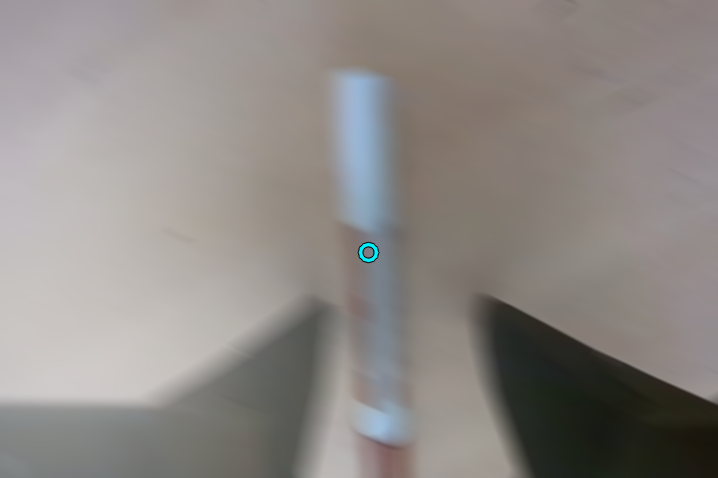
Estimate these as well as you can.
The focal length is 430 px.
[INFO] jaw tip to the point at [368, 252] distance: 2 cm
